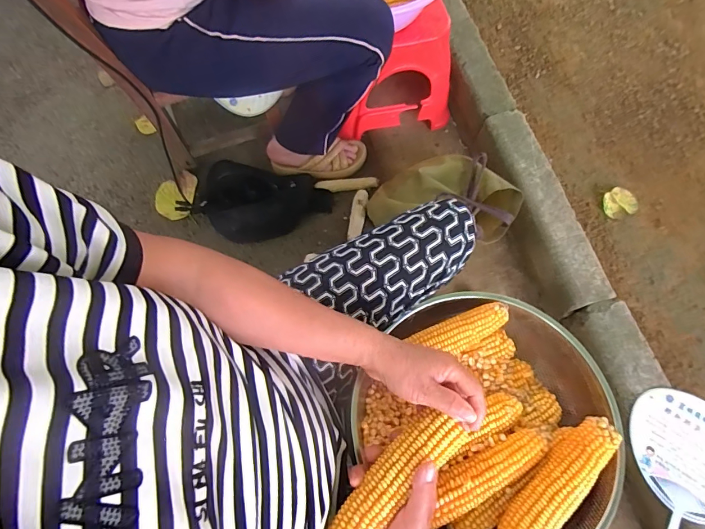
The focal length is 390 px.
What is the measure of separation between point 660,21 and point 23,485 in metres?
1.751

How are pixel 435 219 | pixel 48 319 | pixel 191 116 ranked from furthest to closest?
pixel 191 116 → pixel 435 219 → pixel 48 319

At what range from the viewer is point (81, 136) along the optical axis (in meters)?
1.105

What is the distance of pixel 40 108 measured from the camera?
44.45 inches

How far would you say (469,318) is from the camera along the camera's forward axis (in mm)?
502

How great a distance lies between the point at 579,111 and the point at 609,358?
2.268 feet

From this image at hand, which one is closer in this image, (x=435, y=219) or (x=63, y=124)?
(x=435, y=219)

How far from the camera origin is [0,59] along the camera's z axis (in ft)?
3.895

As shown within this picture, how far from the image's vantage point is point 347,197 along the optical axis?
3.228 feet

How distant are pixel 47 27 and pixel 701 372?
2016mm

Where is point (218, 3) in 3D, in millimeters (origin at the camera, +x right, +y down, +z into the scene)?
(-215, -420, 630)

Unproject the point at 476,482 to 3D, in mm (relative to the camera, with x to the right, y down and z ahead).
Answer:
(136, 239, 428)

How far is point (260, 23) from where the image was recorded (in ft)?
2.067

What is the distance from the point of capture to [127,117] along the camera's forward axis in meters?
1.086

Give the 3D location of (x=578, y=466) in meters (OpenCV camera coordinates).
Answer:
(0.242, 0.217, 0.418)

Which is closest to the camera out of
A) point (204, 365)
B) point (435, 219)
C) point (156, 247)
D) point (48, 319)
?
point (48, 319)

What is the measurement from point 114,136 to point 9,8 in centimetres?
72.4

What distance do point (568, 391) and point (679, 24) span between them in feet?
4.493

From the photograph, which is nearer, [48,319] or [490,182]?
[48,319]

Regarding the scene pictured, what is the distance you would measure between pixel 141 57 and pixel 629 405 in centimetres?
105.8

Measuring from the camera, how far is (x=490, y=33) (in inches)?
46.36

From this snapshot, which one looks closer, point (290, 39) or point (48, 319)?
point (48, 319)

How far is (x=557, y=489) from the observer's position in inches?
16.27
